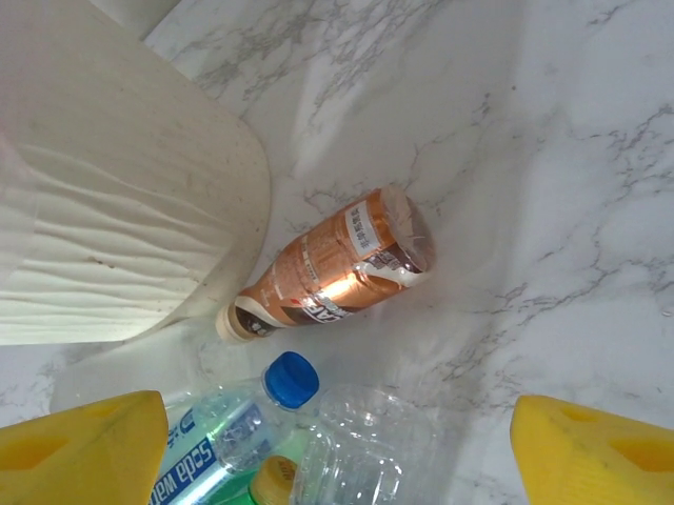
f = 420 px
point (x=25, y=416) z distance from camera	47.5cm.
point (x=639, y=419) z distance from camera	18.9cm.
point (x=263, y=211) z distance from camera	33.0cm.
point (x=384, y=489) z distance from camera	24.4cm.
point (x=213, y=74) z distance from camera	41.9cm.
point (x=537, y=297) z distance from camera	22.2cm.
straight-line distance point (x=384, y=489) to point (x=639, y=419)	13.9cm.
